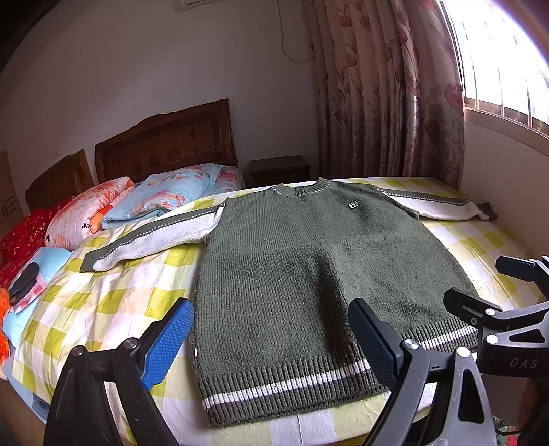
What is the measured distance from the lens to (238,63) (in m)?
1.305

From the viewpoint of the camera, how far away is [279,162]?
165.9 cm

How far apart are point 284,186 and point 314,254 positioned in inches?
11.41

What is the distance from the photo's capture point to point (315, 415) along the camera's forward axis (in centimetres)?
13.8

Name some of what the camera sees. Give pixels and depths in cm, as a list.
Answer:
- wooden headboard [165,144]: 156.4 cm
- dark green knit sweater [302,271]: 27.6 cm
- bed [113,302]: 26.3 cm
- nightstand [280,169]: 156.2 cm

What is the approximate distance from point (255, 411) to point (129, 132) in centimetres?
218.8

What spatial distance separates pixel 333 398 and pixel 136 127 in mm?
2185

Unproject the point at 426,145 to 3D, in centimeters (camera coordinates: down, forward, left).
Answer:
(-34.6, 56.8, -57.7)

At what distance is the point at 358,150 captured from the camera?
1.011 metres

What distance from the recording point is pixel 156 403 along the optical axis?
147mm

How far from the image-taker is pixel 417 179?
1.873 feet

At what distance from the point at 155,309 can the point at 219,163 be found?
1.625m

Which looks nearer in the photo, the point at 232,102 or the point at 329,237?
the point at 329,237

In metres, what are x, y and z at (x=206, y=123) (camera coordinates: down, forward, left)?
(-0.974, 1.526, 0.542)

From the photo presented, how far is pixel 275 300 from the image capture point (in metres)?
0.251

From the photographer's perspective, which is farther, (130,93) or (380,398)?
(130,93)

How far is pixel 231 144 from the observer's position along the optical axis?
65.03 inches

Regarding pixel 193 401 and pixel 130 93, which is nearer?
pixel 193 401
